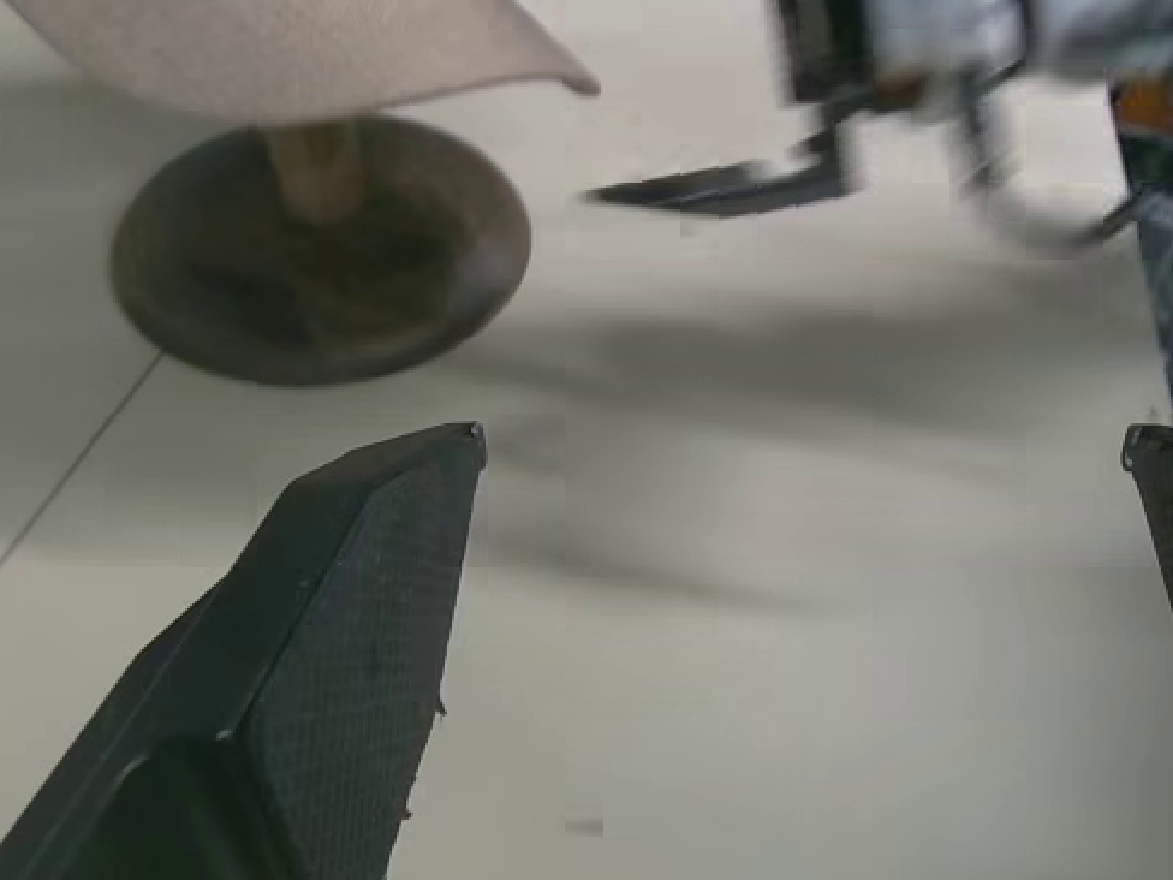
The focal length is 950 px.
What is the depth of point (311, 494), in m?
0.076
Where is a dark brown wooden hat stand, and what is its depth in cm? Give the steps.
Location: (318, 253)
Edge pixels: (109, 274), (530, 234)
Span in pixels = √((530 - 109)² + (274 - 234)²) = 423 px
Actual span ≈ 15.5 cm
Distance from the camera = focal length × actual span / span in pixels = 950 × 15.5 / 423 = 34.8 cm
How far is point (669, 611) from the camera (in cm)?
29.3
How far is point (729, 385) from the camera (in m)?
0.356
